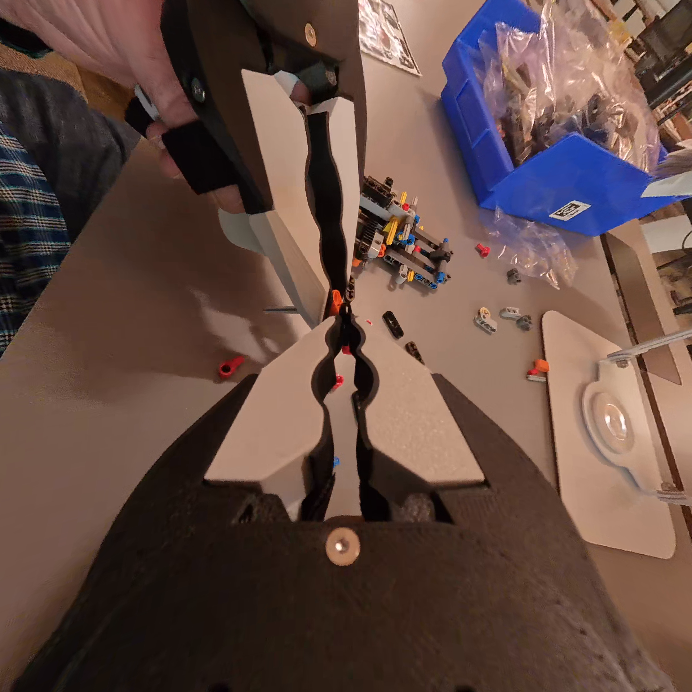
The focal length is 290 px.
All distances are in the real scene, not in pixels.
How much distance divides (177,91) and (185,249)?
0.095m

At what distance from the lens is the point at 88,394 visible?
139 mm

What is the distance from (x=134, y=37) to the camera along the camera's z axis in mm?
96

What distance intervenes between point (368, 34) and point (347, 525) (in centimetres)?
53.0

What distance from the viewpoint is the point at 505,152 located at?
301mm

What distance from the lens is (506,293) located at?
31.2cm

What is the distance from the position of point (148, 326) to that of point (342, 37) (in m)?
0.162

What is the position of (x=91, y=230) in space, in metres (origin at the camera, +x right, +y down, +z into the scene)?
(-0.143, -0.065, 0.163)

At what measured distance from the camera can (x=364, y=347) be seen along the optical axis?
107 mm

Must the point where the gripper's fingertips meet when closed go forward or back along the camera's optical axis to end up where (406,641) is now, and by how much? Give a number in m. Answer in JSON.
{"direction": "back", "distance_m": 0.113}

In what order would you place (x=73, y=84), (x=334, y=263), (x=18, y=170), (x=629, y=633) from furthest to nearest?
(x=73, y=84), (x=18, y=170), (x=334, y=263), (x=629, y=633)

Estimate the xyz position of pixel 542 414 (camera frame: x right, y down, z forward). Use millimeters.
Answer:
(185, 64, 273)

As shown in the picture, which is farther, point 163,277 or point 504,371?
point 504,371

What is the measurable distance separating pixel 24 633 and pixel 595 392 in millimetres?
436

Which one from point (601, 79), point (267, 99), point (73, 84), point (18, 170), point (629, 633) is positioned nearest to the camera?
point (629, 633)

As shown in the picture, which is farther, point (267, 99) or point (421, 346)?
point (421, 346)

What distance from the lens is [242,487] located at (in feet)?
0.206

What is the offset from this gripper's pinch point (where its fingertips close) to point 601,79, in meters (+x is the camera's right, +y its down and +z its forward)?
(0.266, -0.263, 0.150)

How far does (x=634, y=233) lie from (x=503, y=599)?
765 mm

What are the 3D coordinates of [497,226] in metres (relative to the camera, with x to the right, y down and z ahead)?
(0.178, -0.140, 0.341)

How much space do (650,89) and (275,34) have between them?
3.771 feet

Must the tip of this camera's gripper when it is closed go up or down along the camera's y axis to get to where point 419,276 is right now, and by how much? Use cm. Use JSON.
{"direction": "up", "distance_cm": 4.5}

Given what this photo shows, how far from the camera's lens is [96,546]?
0.124 m

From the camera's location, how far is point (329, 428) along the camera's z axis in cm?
7.5

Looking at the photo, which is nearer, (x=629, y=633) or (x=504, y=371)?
(x=629, y=633)

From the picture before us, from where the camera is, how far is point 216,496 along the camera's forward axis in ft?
0.198

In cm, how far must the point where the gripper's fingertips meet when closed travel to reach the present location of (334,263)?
3.1
